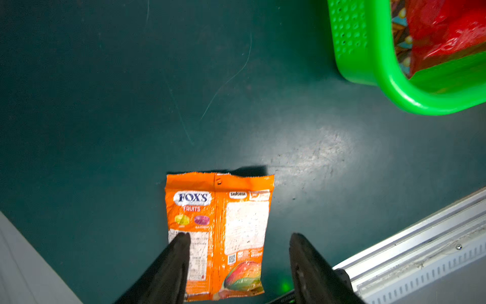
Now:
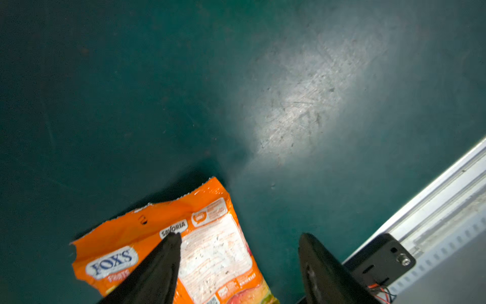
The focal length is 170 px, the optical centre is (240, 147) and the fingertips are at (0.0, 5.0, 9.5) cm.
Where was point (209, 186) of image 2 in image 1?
[268, 178]
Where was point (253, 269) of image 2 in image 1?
[262, 248]
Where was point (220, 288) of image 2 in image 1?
[239, 251]
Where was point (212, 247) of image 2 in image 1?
[250, 218]
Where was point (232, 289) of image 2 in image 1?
[245, 256]
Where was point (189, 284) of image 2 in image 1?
[228, 235]
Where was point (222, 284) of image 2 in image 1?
[242, 249]
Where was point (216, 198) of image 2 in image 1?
[266, 189]
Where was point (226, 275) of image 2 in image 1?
[247, 243]
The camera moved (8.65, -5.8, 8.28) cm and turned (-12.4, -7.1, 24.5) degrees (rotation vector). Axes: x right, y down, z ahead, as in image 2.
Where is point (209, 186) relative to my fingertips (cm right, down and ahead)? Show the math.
Match in image 1: (268, 178)
Lens distortion: small
Corrected for the turn = (268, 178) rotated by (12.4, 7.1, -24.5) degrees = (292, 123)
Parallax in x = 292 - 209 = 83 px
Pixels from centre = 292 - 240 = 52 px
Depth = (focal length * move right - pixels from centre * move ahead) / parallax = (170 * 8.65 - 52 * 8.28) / 83 = (1470.5 - 430.56) / 83 = 1039.94 / 83 = 12.5 cm
Right of the camera ≈ -2.3 cm
Down from the camera ≈ 2.7 cm
Offset = (right, down, depth) - fingertips = (-2.3, 2.7, 12.5) - (0.0, 5.0, 9.5) = (-2.3, -2.3, 3.0) cm
If I closed now, would that point be between the fingertips? no
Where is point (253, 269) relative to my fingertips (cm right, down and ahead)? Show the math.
Match in image 1: (262, 248)
Lens distortion: small
Corrected for the turn = (262, 248) rotated by (12.4, 7.1, -24.5) degrees = (311, 186)
Parallax in y = 186 - 269 = -83 px
Pixels from centre = 186 - 147 = 39 px
Depth = (focal length * move down - pixels from centre * move ahead) / parallax = (170 * (-5.8) - 39 * 8.28) / (-83) = (-986 - 322.92) / (-83) = -1308.92 / (-83) = 15.8 cm
Right of the camera ≈ 1.2 cm
Down from the camera ≈ 10.6 cm
Offset = (right, down, depth) - fingertips = (1.2, 10.6, 15.8) - (0.0, 5.0, 9.5) = (1.2, 5.6, 6.3) cm
If I closed now, would that point be between the fingertips? no
